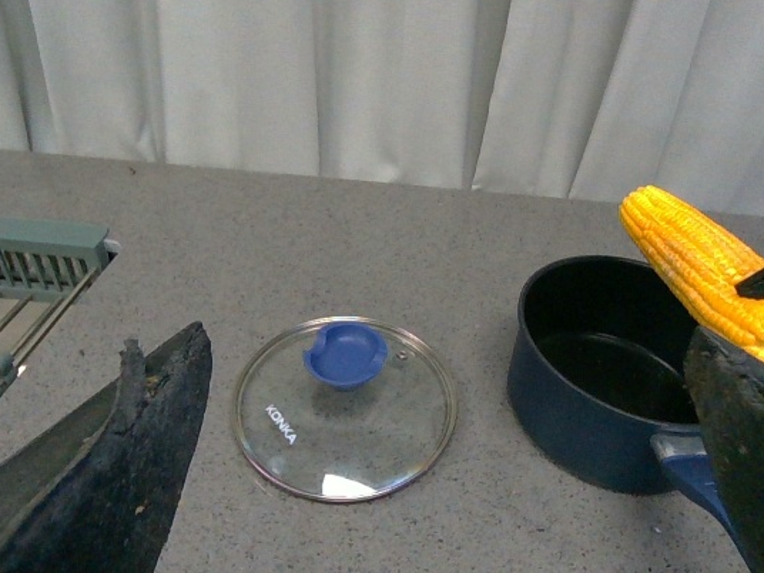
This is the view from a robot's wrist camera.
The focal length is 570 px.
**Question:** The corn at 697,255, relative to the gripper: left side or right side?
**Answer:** Should be right.

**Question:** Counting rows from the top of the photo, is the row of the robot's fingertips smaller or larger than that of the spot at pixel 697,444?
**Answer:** The row number is smaller for the robot's fingertips.

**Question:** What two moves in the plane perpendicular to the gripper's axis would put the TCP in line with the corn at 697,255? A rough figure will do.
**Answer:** You'd move 15 centimeters to the right and 9 centimeters down.

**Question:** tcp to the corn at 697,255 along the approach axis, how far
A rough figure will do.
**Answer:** Around 17 centimeters to go.

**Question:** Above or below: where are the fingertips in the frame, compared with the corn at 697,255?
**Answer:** In the frame, the fingertips are below the corn at 697,255.

